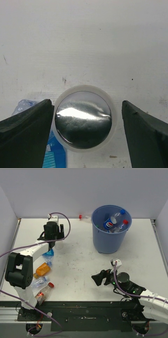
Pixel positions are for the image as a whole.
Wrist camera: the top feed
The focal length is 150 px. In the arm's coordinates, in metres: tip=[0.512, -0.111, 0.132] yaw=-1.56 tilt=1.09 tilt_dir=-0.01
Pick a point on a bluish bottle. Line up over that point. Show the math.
Bluish bottle: at (23, 105)
Where the gripper would land: (86, 103)
Gap right in the picture ≈ -0.095 m
Gap up in the picture ≈ 0.003 m
Picture right, in the arm's axes = (cos(yaw), sin(yaw)) = (cos(-1.56), sin(-1.56)) = (0.011, -1.000)
Picture up, in the arm's axes = (-sin(yaw), cos(yaw)) = (1.000, 0.011)
Move = gap right · picture right + gap up · picture up = -0.095 · (0.011, -1.000) + 0.003 · (1.000, 0.011) = (0.002, 0.095) m
Target = tip + move = (0.512, -0.111) + (0.002, 0.095) = (0.514, -0.016) m
Length of the move = √(0.002² + 0.095²) = 0.095 m
Already lined up (within 0.02 m)? 0.095 ≥ 0.02, so no
